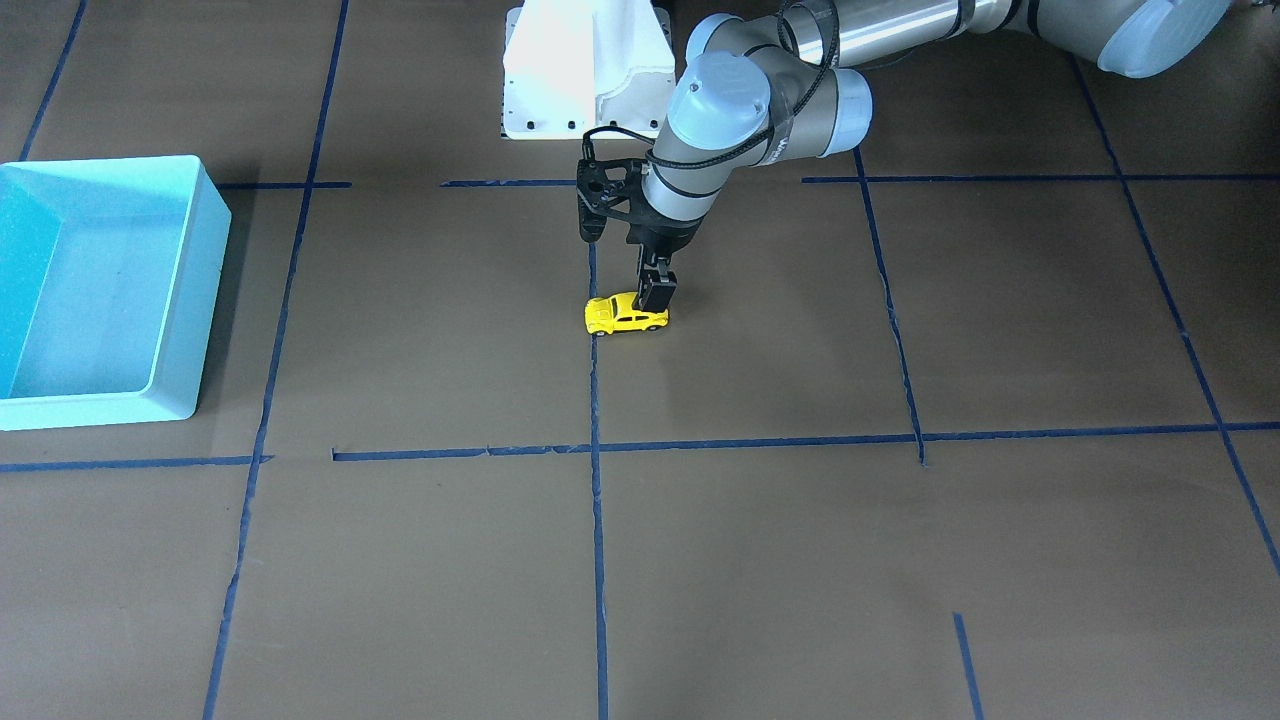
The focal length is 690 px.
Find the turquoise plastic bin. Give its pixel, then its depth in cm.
(113, 271), 89.6 cm
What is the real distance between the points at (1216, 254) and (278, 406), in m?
1.295
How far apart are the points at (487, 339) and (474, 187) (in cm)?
24.3
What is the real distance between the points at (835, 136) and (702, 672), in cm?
55.6
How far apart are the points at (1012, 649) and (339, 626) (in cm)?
73.4
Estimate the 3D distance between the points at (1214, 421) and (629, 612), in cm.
78.2
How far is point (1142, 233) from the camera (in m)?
1.006
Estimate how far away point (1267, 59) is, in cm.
116.4
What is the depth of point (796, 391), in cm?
87.7
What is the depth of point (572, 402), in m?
0.854
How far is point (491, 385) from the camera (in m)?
0.862
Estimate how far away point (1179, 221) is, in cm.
101.8
